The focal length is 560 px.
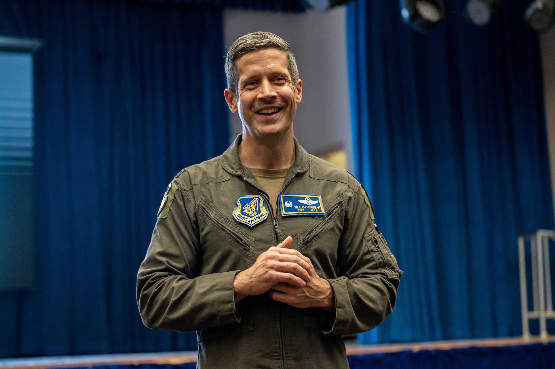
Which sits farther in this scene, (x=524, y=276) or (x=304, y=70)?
(x=304, y=70)

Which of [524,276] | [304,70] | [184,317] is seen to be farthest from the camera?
[304,70]

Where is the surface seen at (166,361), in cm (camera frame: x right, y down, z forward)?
(-65, 104, 330)

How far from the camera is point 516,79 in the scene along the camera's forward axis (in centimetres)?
544

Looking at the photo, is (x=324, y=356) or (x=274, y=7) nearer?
(x=324, y=356)

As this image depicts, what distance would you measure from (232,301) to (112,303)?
3.77 metres

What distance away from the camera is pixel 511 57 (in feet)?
18.0

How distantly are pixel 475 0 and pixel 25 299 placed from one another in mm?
4116

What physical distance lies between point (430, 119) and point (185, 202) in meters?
4.23

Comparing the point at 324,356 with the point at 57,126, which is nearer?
the point at 324,356

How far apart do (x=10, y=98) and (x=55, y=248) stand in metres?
1.35

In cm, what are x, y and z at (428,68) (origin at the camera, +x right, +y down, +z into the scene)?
(142, -109, 523)

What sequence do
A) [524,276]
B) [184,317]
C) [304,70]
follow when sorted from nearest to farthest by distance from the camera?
[184,317] < [524,276] < [304,70]

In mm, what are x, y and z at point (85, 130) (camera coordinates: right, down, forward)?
(-1663, -467, 4840)

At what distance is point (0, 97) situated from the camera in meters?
4.75

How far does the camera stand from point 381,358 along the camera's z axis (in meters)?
3.55

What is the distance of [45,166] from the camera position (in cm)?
471

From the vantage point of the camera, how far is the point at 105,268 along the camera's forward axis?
471cm

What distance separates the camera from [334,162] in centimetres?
597

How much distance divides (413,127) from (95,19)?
3.03 m

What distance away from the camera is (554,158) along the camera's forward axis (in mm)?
5430

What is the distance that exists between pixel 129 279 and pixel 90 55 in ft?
6.56

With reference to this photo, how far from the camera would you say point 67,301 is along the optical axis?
4598 millimetres
